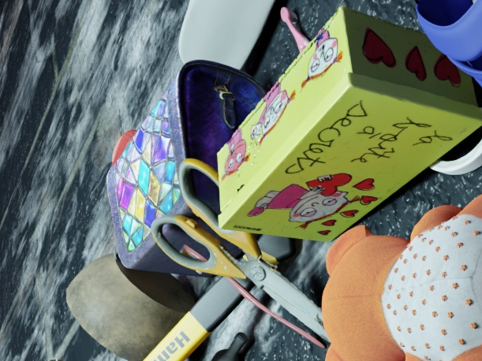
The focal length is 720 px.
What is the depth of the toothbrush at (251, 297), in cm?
70.8
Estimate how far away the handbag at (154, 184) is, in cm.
84.4
